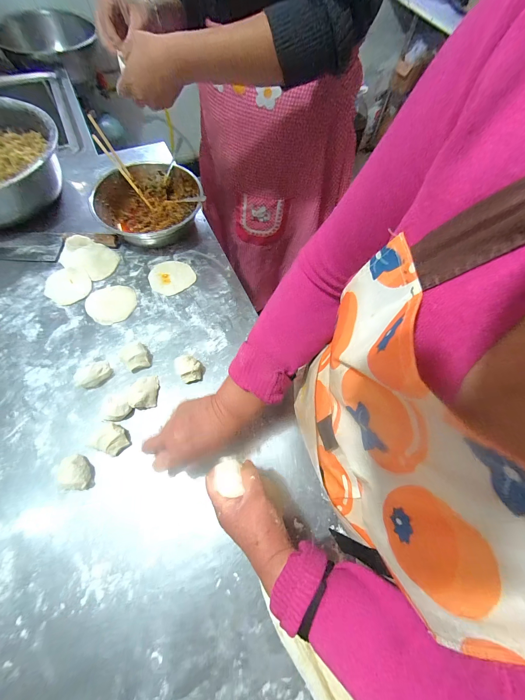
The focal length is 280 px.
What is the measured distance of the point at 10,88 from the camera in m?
0.91

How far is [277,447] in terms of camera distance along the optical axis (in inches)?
19.39

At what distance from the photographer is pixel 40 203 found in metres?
0.67

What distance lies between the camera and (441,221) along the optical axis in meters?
0.15

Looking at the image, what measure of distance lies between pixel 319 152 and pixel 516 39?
2.087ft

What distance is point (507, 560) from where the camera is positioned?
0.13 meters

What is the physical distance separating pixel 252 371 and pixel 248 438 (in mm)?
191

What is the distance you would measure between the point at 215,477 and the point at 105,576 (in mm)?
237

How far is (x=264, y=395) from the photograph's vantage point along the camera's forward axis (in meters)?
0.37

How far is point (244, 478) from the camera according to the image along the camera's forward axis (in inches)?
14.15

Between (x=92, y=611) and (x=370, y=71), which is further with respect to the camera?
(x=370, y=71)

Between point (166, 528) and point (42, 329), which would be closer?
point (166, 528)

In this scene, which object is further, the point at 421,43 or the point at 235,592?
the point at 421,43

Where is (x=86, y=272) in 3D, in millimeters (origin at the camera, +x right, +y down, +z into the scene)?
(-393, -174, 626)

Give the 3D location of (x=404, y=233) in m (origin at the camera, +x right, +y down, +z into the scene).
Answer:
(0.089, -0.073, 0.175)

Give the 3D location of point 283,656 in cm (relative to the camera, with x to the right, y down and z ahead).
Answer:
(2.9, 42.3, 38.7)

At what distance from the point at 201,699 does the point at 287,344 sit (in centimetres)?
47.5

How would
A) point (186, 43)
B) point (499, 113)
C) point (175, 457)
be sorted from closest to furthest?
1. point (499, 113)
2. point (175, 457)
3. point (186, 43)

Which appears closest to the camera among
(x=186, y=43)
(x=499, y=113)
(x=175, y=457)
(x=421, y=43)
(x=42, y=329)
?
(x=499, y=113)

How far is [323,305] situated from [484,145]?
0.20 metres

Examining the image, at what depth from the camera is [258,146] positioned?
0.62 metres

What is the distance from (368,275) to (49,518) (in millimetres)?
564

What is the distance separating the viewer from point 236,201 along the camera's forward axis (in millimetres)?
737
